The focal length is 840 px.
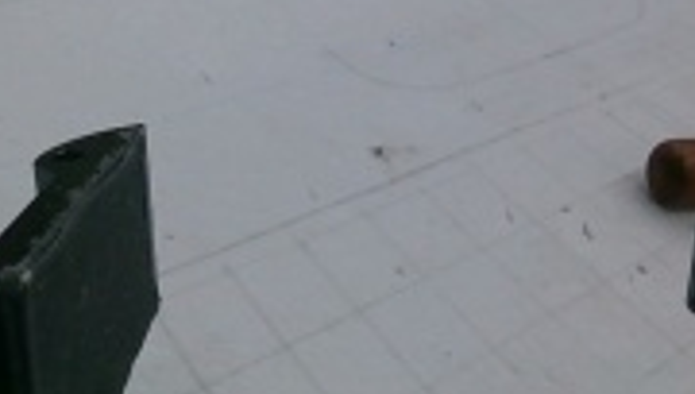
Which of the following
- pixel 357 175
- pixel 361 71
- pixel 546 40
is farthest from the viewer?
pixel 546 40

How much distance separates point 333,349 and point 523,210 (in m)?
0.071

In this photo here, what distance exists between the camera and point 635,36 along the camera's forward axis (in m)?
0.308

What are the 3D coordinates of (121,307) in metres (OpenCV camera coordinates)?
(-0.025, 0.012, 0.092)

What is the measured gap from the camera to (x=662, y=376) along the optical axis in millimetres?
191

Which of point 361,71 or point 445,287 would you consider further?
point 361,71

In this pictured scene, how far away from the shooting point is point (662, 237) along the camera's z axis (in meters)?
0.225

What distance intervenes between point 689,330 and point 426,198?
7.1cm

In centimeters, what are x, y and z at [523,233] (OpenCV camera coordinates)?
(4.6, 0.9, 21.9)

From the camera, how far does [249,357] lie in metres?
0.178

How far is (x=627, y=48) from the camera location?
0.984 feet

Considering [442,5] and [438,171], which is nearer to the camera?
[438,171]

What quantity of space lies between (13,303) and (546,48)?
9.86 inches

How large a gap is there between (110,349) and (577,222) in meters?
0.161

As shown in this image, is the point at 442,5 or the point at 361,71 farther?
the point at 442,5

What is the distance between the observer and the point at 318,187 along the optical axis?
221 mm

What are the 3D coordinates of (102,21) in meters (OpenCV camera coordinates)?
(-0.078, -0.056, 0.265)

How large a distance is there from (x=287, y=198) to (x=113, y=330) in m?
0.127

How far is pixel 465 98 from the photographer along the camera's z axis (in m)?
0.260

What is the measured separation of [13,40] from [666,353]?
0.657 feet

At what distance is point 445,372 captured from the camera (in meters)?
0.183

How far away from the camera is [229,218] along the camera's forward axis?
208mm

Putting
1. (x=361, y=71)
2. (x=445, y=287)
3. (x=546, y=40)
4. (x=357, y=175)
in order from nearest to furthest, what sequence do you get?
(x=445, y=287)
(x=357, y=175)
(x=361, y=71)
(x=546, y=40)
